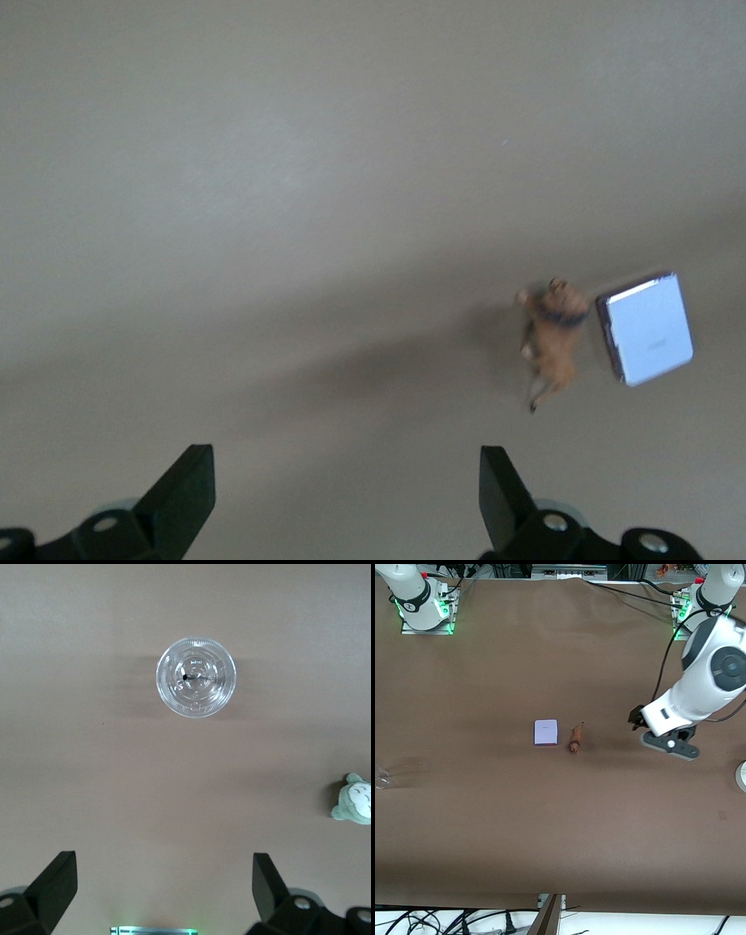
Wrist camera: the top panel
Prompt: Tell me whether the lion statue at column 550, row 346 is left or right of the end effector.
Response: Right

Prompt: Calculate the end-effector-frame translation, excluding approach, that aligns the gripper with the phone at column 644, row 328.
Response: Right: 25.5 cm, then up: 0.1 cm

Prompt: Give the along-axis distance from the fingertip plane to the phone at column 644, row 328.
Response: 24.6 cm

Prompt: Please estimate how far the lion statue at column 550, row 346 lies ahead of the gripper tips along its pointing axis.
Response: 23.4 cm

